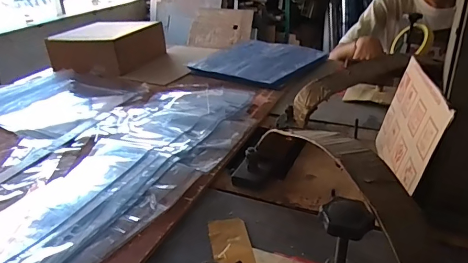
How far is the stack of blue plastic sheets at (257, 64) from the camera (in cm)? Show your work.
Opposite edges: (187, 66), (326, 55)
True size ≈ 40.2 cm
Apparent size = √((326 - 187)² + (66 - 55)²) = 139 px
Focal length ≈ 390 px
Depth = focal length × true size / apparent size = 390 × 40.2 / 139 = 112.8 cm
